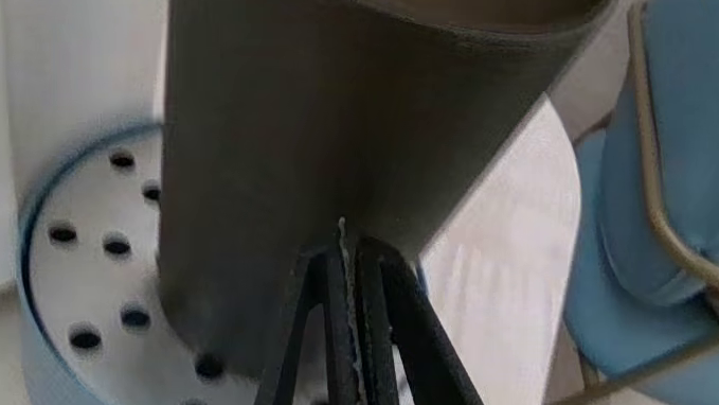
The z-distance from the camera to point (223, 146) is 12 cm.
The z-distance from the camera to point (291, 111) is 11 cm.
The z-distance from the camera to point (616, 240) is 82 cm.
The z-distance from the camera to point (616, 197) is 85 cm.
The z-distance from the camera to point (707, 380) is 80 cm.
